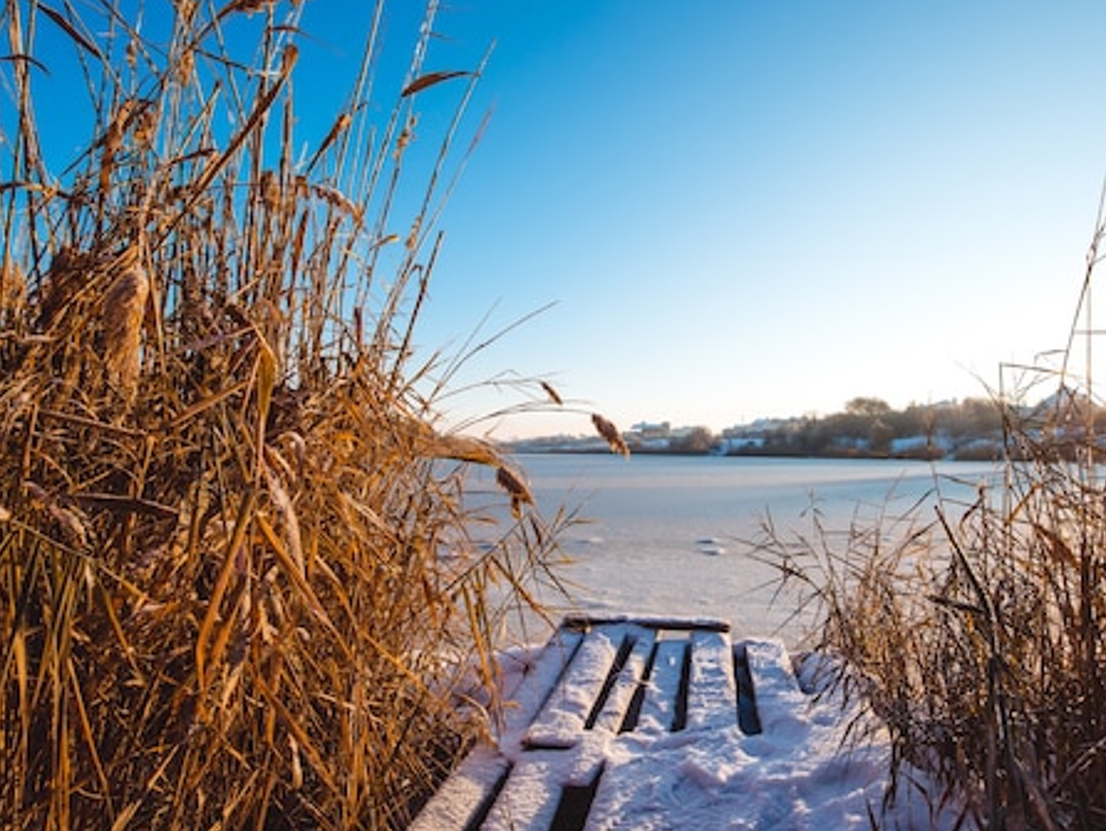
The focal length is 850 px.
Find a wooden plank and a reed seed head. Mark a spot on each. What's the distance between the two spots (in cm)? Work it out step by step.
Wooden plank: pixel (576, 693), depth ≈ 340.1 cm
Reed seed head: pixel (125, 326), depth ≈ 150.6 cm
Difference across the image ≈ 137.1 cm
Depth difference = 340.1 − 150.6 = 189.5 cm
Straight-line distance = √(difference across the image² + depth difference²) = √(137.1² + 189.5²) = 233.9 cm
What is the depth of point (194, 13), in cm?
207.9
